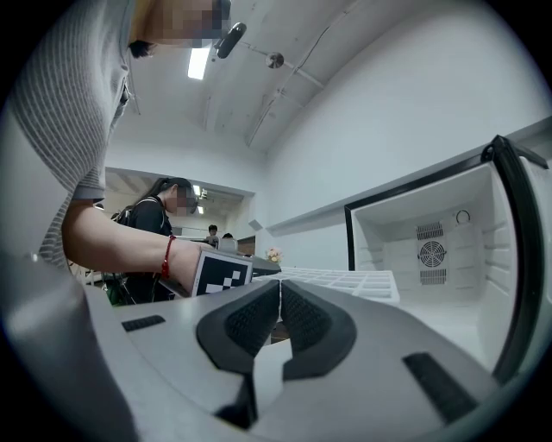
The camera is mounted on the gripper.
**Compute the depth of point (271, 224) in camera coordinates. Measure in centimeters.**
Approximately 205.0 centimeters.

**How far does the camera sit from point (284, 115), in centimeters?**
Approximately 184.1 centimeters.

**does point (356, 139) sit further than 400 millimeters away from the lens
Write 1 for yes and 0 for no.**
1

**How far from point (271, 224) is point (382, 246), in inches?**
Approximately 67.6 inches.

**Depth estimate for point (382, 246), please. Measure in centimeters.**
Approximately 40.6 centimeters.

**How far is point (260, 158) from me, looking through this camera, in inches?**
Approximately 102.2 inches.

